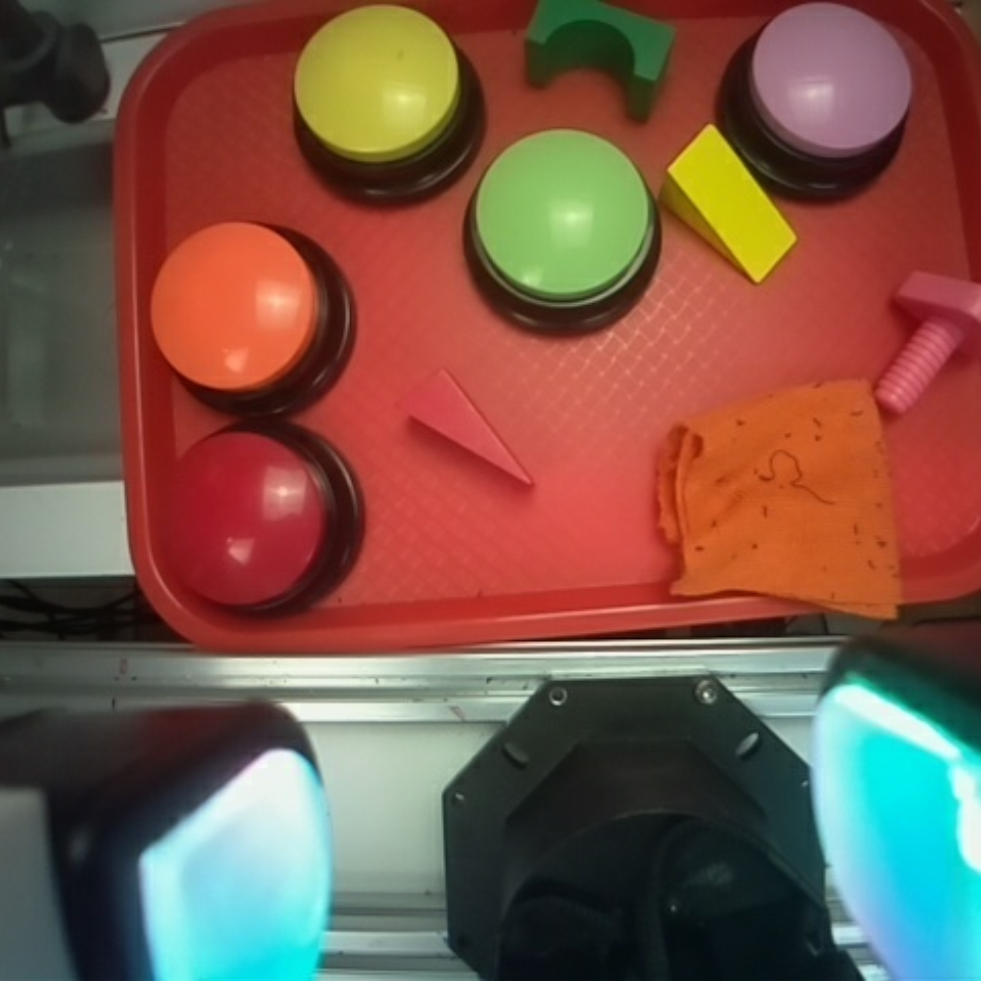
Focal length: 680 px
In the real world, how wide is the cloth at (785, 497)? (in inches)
4.0in
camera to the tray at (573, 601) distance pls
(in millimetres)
291mm
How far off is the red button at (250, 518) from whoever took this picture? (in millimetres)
261mm
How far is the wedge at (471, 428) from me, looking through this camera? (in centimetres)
27.6cm
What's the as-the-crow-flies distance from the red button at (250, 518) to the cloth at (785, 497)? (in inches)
8.4in
